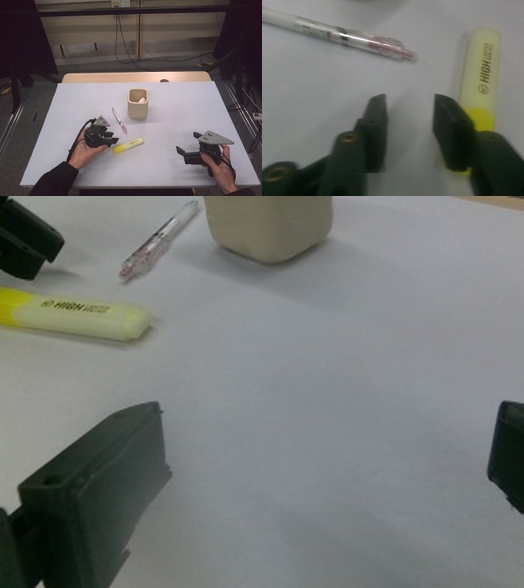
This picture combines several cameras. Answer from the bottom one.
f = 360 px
From where the picture was taken, the cup at <269, 224> is about 23.9 centimetres away.
By my estimate, the point at <157, 227> is 33.3 centimetres from the camera.
The distance from the cup at <269, 224> to the point at <390, 536> is 20.5 centimetres.
The range from the camera to the point at <227, 571> is 12.3 centimetres.
The camera's distance to the point at <453, 291> comes out to 22.8 centimetres.
Of the point at <523, 453> and the point at <306, 380>, the camera is closer to the point at <523, 453>.
By my estimate, the point at <115, 510> is 6.9 centimetres from the camera.
The camera sees the point at <390, 536> at a depth of 12.4 centimetres.
